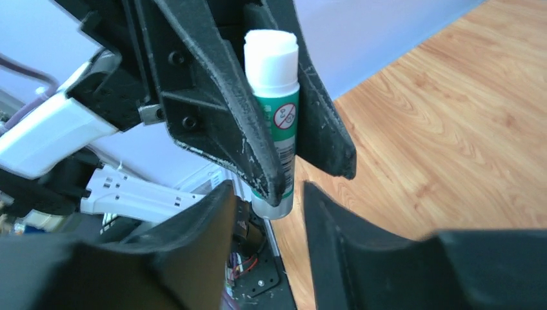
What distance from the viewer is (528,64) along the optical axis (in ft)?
1.622

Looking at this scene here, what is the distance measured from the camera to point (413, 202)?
1.530 ft

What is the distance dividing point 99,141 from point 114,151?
0.042m

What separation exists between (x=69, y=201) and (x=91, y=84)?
233mm

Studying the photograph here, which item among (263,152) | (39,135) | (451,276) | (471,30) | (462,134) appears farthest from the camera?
(471,30)

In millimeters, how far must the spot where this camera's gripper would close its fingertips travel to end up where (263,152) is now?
67

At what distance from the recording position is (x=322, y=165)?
10.3 cm

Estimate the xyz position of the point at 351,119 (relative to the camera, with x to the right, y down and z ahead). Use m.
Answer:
(0.187, -0.079, 0.642)

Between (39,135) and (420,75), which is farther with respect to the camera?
(420,75)

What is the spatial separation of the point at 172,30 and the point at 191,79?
0.074ft

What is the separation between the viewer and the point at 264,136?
86 millimetres

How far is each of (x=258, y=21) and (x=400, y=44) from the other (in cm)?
71.4

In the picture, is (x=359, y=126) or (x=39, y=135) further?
(x=359, y=126)

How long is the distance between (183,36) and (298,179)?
1.786 ft

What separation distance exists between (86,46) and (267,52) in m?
0.608

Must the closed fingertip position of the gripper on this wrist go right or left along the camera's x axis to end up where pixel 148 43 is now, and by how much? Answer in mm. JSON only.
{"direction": "left", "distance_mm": 47}

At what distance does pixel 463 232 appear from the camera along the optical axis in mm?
34

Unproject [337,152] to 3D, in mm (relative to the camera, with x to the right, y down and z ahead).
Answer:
(23, 0, 94)

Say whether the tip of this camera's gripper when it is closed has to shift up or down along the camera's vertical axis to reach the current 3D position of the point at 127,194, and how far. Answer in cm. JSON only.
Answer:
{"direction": "down", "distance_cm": 4.3}

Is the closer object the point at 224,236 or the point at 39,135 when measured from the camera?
the point at 224,236

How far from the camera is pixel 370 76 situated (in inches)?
26.99

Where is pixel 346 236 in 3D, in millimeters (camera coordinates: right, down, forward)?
(20, 22, 74)

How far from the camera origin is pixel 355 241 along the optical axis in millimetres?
68

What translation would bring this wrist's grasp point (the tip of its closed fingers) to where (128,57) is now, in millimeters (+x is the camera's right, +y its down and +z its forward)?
(-99, -89, 54)

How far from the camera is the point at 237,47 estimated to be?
139mm

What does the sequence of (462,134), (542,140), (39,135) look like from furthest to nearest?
(462,134), (542,140), (39,135)

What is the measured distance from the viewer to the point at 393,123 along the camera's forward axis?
574 millimetres
